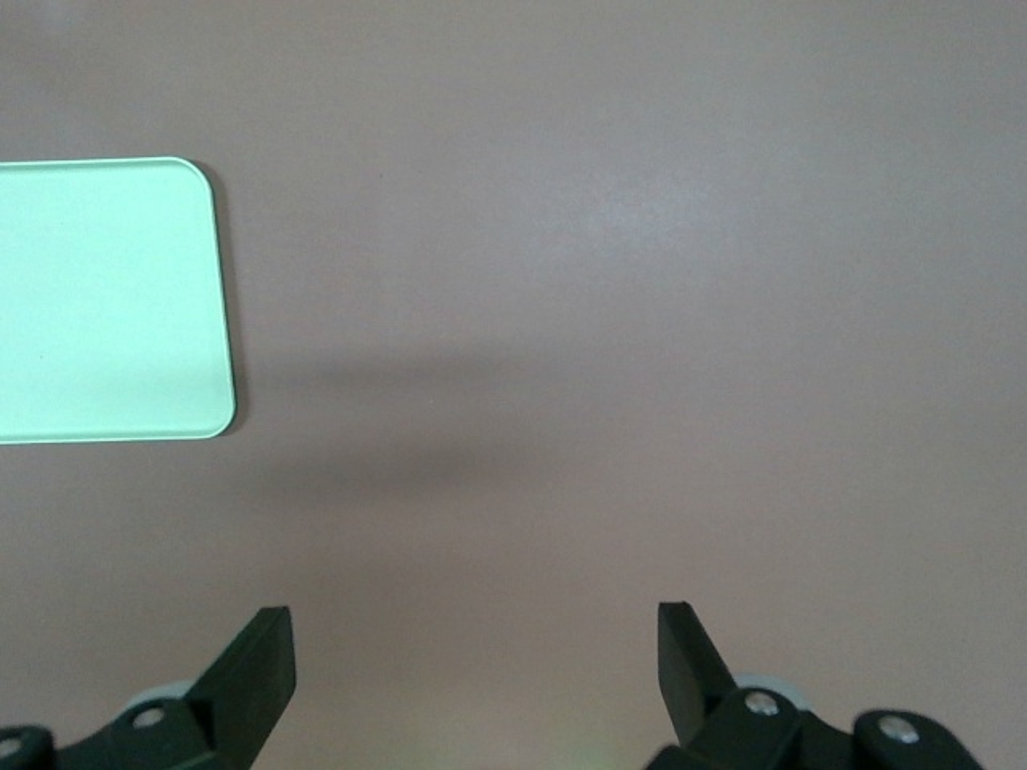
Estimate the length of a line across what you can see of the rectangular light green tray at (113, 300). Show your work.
Actual size ~ 26.7 cm
Edge pixels: (110, 160), (117, 438)
Size in pixels = sqrt((117 - 110)**2 + (438 - 160)**2) = 278 px
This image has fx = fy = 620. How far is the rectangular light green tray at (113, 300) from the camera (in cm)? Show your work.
Distance = focal length * actual size / size in pixels = 620 * 26.7 / 278 = 59.5 cm
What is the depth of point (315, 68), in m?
0.56
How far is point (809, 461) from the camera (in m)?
0.61
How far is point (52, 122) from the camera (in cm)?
56.9
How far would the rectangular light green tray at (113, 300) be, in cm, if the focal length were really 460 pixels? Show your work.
Distance = focal length * actual size / size in pixels = 460 * 26.7 / 278 = 44.2 cm
